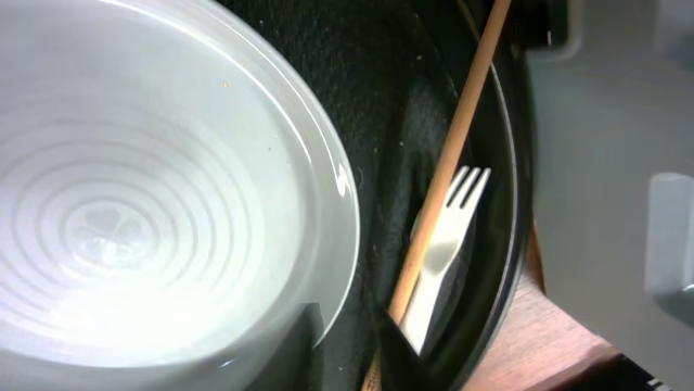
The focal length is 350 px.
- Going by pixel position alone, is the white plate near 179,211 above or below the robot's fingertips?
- Above.
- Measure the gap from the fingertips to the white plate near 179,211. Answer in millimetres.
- 84mm.
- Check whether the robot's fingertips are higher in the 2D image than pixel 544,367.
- Yes.
